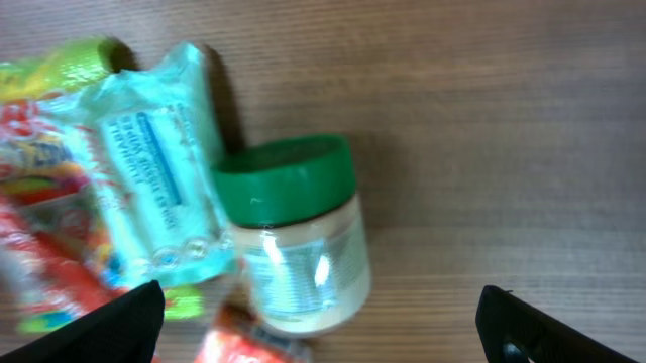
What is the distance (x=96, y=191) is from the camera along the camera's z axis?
0.538 feet

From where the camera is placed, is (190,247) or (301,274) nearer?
(301,274)

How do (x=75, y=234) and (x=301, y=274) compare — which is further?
(x=75, y=234)

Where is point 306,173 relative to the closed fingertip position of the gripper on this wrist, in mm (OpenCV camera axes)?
(-5, -37, 34)

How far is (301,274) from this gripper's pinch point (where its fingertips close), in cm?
4.7

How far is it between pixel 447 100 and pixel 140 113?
0.157 m

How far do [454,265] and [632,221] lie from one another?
0.102m

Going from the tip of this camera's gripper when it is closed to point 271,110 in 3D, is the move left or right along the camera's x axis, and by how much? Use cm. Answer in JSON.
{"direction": "left", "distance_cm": 2.8}

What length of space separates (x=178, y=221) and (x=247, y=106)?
7.3cm

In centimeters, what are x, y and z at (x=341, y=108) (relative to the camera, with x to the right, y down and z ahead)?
(1.2, -4.0, 18.2)

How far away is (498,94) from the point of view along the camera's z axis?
17.3 cm

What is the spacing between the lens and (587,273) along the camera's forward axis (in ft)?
0.658

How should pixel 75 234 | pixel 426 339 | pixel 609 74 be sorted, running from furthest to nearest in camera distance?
1. pixel 426 339
2. pixel 75 234
3. pixel 609 74

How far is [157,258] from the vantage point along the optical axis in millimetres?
175

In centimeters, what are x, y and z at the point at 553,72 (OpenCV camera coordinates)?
(12.1, -5.6, 16.8)

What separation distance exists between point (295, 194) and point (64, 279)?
15.7cm

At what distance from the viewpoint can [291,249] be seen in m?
0.137

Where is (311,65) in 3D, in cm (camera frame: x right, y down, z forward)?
(-0.5, -6.2, 17.7)

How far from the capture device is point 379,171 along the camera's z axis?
0.629 ft

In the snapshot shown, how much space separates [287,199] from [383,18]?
10.7cm

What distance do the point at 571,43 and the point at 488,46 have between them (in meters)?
0.041

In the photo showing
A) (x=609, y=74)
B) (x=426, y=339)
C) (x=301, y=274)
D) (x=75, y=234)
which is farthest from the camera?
(x=426, y=339)

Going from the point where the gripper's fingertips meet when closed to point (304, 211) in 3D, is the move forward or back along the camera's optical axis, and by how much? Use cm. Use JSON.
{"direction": "forward", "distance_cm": 3.8}

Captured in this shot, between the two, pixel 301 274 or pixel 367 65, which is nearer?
pixel 301 274

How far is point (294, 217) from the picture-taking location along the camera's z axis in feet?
0.435

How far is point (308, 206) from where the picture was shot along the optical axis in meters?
0.133

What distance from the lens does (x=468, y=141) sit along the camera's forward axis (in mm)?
182
